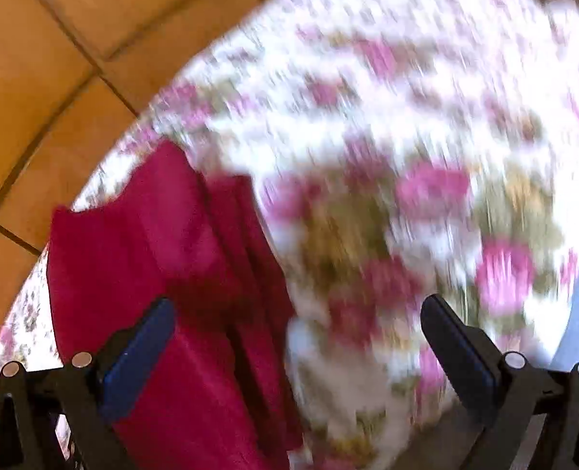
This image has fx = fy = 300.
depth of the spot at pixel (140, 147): 0.39 m
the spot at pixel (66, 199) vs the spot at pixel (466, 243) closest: the spot at pixel (466, 243)
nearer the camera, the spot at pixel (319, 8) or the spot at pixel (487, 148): the spot at pixel (487, 148)
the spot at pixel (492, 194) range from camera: 0.17 m
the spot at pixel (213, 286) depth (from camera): 0.19 m
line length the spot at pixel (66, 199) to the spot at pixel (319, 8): 0.63 m
